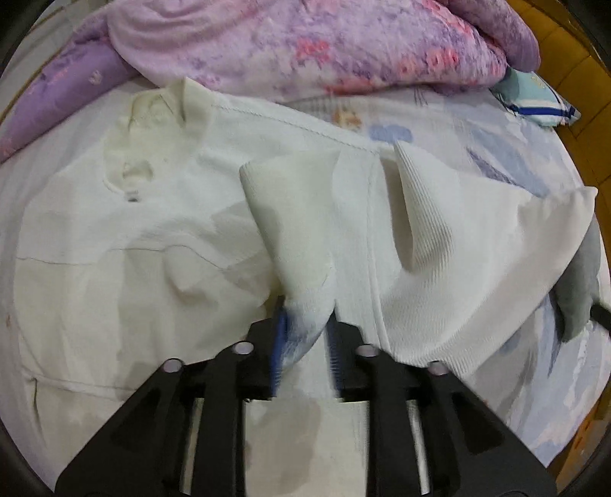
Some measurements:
Figure out whether pixel 299,311 or pixel 390,302 is nearer the camera.
pixel 299,311
I'm wondering how far pixel 361,67 is from pixel 505,218.
26.1 cm
From where this photo was taken, how far away is pixel 505,218?
21.7 cm
ok so pixel 182,223 and pixel 361,67, which one is further away from the camera in this shot
pixel 361,67
What is the distance between the camera and pixel 131,230?
18.2 cm
Pixel 143,190 is how far from the camera?
19.6 cm
Estimate the true distance between pixel 390,302 and pixel 131,230.
24.6 cm
